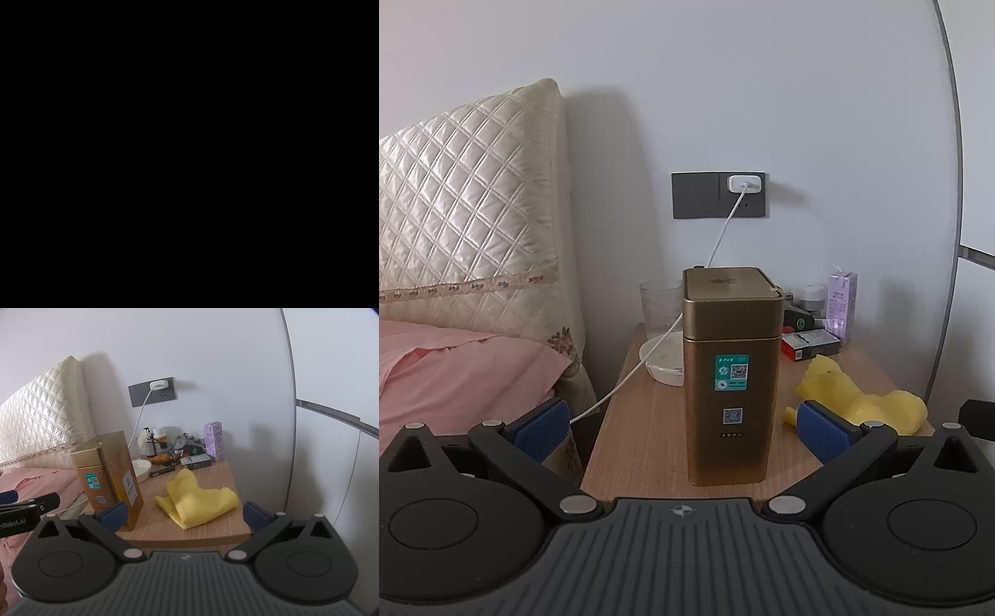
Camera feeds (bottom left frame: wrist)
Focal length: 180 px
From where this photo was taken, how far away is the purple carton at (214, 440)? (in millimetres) 532 mm
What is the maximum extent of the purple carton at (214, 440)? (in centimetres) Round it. 13 cm
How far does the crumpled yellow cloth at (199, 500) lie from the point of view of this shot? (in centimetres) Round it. 32 cm
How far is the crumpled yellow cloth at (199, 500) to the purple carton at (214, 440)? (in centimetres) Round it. 26 cm
